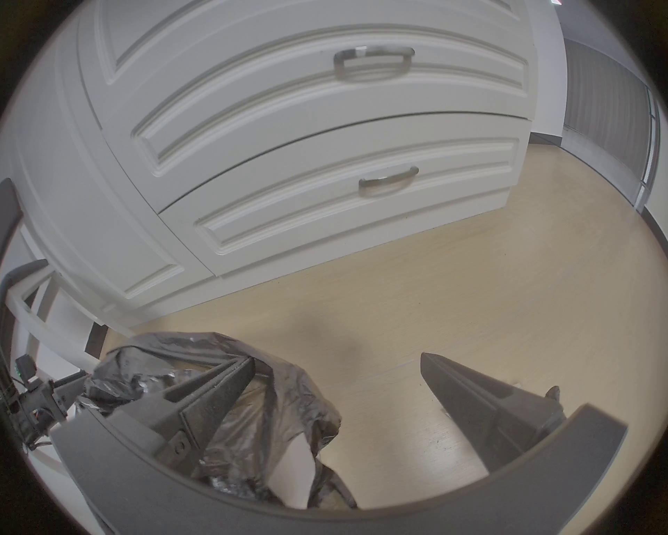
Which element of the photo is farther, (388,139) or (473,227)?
(473,227)

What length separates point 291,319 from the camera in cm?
35.2

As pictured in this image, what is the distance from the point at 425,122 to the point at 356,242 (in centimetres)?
26.3

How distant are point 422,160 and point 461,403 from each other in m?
0.34

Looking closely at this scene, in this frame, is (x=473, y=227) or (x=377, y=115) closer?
(x=377, y=115)

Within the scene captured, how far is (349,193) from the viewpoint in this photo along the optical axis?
0.965ft

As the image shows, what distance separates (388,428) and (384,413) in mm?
23

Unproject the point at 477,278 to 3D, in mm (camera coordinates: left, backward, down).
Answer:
(-287, -303, 21)

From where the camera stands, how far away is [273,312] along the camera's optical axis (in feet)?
1.22

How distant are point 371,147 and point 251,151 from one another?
0.17 metres

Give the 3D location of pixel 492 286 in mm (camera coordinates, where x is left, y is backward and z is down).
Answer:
(-309, -283, 37)

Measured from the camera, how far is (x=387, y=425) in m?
0.20

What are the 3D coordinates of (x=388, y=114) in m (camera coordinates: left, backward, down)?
(-0.077, -0.203, -0.217)

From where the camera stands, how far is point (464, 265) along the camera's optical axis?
1.074 feet

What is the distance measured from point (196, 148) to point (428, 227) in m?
0.48

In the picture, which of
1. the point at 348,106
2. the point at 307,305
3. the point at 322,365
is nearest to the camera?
the point at 348,106

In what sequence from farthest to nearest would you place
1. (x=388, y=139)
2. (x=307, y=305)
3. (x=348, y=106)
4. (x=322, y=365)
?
(x=307, y=305) > (x=322, y=365) > (x=388, y=139) > (x=348, y=106)

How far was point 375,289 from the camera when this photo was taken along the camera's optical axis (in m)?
0.35

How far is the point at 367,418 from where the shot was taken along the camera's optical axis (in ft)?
0.70

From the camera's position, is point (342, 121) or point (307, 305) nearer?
point (342, 121)

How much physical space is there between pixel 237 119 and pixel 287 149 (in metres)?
0.08

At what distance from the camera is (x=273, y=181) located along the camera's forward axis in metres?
0.25

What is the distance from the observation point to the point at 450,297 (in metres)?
0.30
